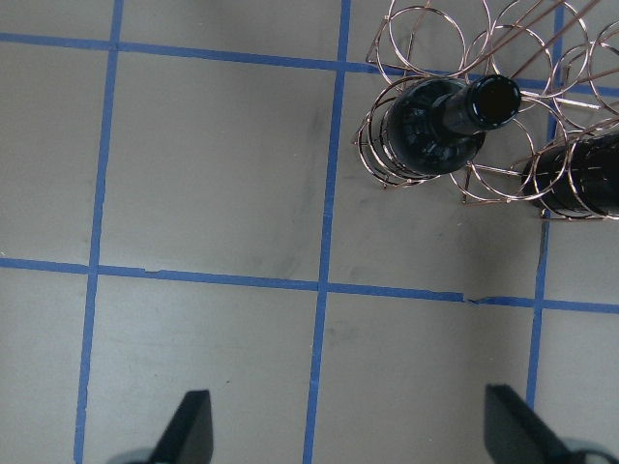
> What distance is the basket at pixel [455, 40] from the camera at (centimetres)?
I'd say 48.1 centimetres.
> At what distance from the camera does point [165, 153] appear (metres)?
Estimated at 0.474 metres.
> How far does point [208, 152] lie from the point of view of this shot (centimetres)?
The camera is 47.5 centimetres from point [208, 152].
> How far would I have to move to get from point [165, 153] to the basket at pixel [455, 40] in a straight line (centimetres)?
About 33.3 centimetres apart.
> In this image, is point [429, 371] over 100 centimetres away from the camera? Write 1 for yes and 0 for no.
0
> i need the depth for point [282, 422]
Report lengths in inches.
Point [282, 422] sits about 18.8 inches away.
